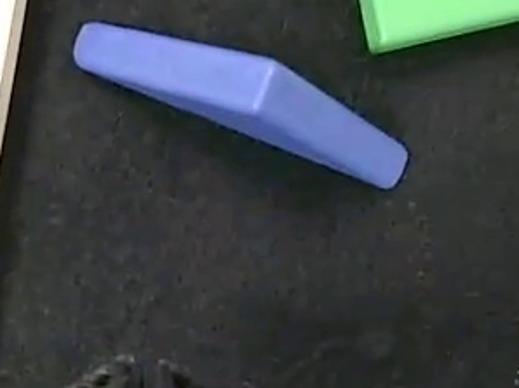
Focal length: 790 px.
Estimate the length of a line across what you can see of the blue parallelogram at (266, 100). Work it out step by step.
Real size ≈ 6.8 cm
Endpoints: (82, 27), (407, 156)
Apparent size = √((407 − 82)² + (156 − 27)²) = 350 px
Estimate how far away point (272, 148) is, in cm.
15.7
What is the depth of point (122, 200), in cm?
15.6
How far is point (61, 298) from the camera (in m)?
0.157
